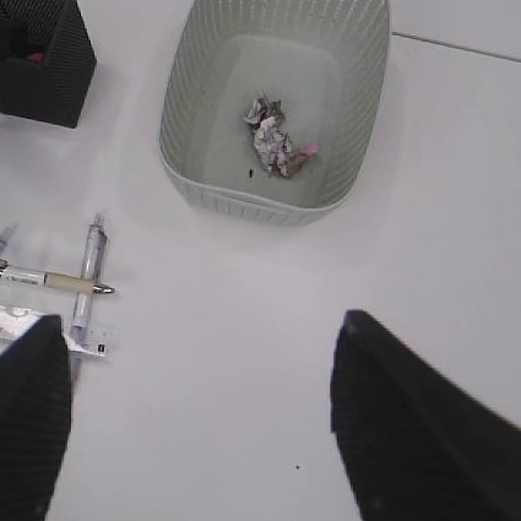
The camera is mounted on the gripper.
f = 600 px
**How far should the end effector advance along its axis to be level with the basket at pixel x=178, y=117? (Unit: inches) Reply in plain English.**
14.7 inches from the fingertips.

**How far must I translate sideways so my jaws align with the basket? (Unit: inches) Reply in plain English.**
From here, 0.4 inches left.

**how far forward must the claw go to be level with the ruler
(Unit: inches) Reply in plain English.**
11.9 inches more.

**The ruler is on the left or the right of the end effector? Reply in plain English.**
That's left.

